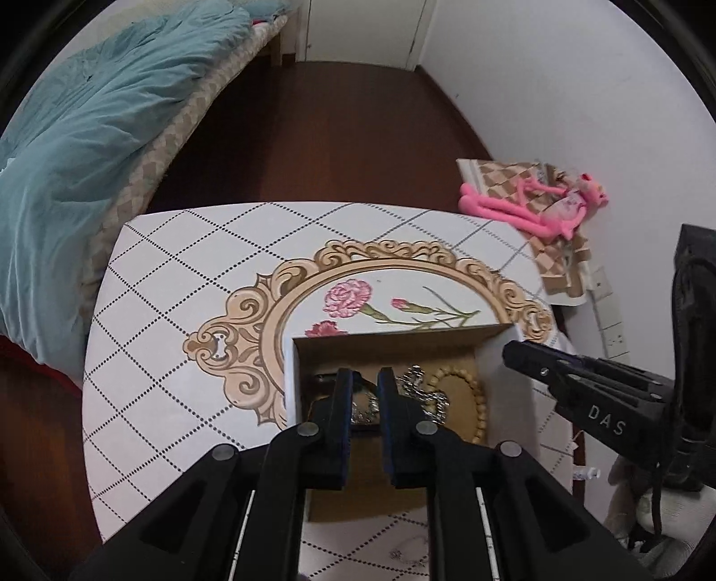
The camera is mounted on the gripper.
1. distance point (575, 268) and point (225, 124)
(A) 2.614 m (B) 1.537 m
B
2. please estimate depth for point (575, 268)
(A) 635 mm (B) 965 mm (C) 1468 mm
A
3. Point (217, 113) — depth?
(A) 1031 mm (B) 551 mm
A
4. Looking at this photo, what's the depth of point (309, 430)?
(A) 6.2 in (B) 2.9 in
B
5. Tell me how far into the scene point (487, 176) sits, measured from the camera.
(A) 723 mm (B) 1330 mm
A
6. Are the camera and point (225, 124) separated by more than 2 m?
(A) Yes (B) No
B
